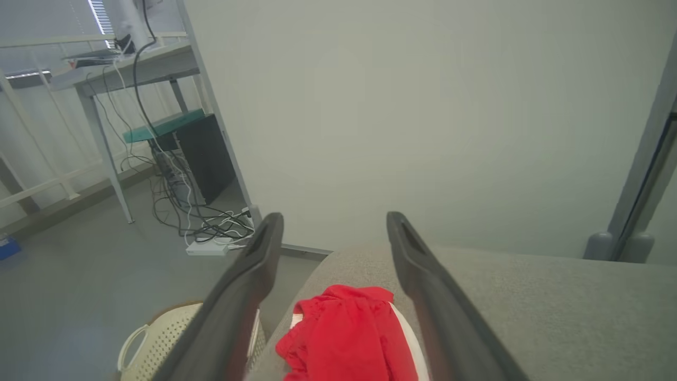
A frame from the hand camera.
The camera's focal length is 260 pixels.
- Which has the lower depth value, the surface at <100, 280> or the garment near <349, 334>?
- The garment near <349, 334>
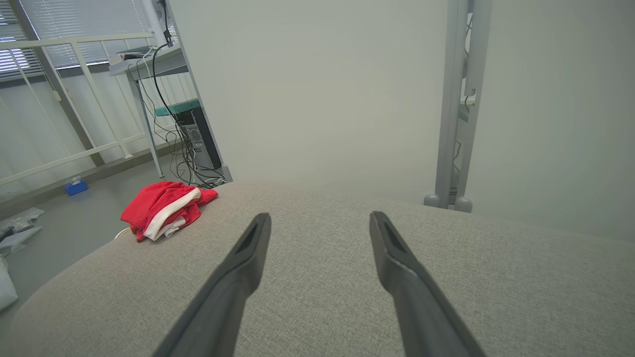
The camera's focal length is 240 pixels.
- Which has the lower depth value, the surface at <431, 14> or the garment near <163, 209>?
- The garment near <163, 209>
